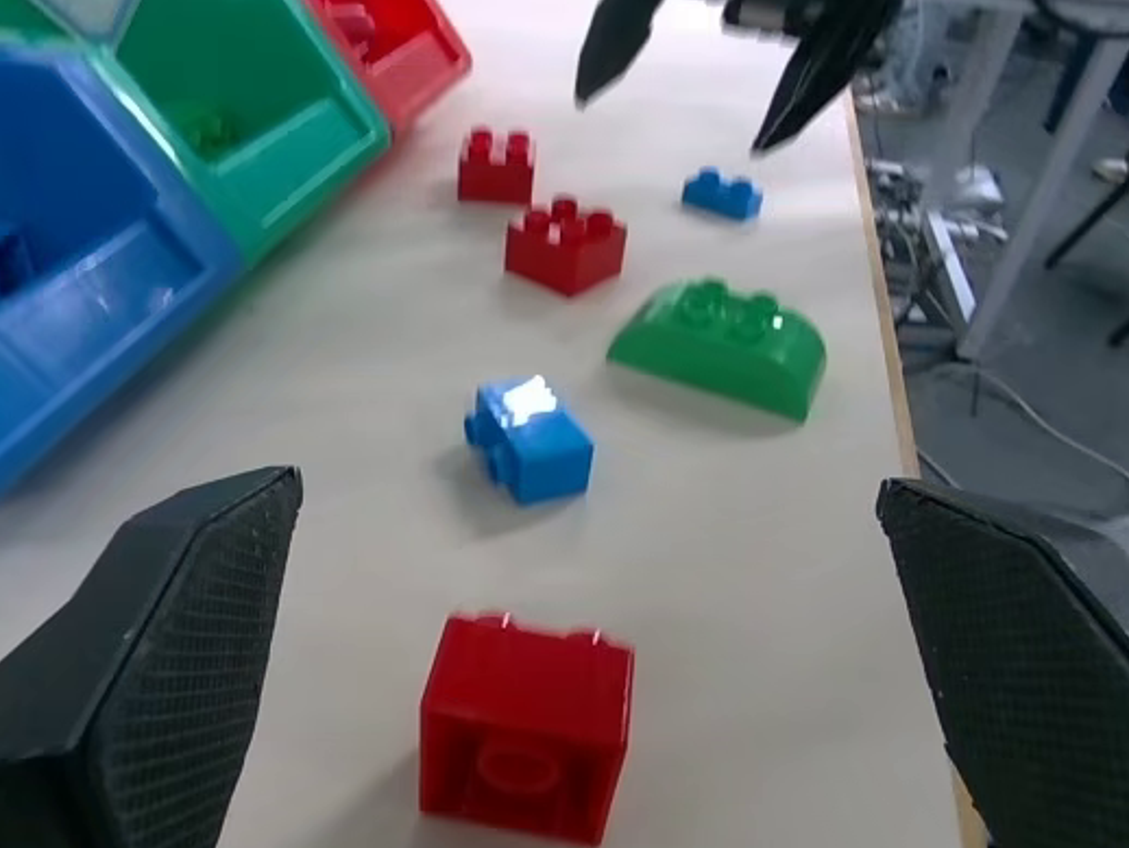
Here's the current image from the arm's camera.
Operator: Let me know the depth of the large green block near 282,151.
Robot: About 28.0 centimeters from the camera.
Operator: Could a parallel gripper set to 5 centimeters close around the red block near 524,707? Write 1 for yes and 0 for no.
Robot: 1
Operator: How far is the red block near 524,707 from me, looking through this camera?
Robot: It's roughly 13.0 centimeters from the lens.
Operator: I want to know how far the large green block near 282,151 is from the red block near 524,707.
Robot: Just about 21.8 centimeters.
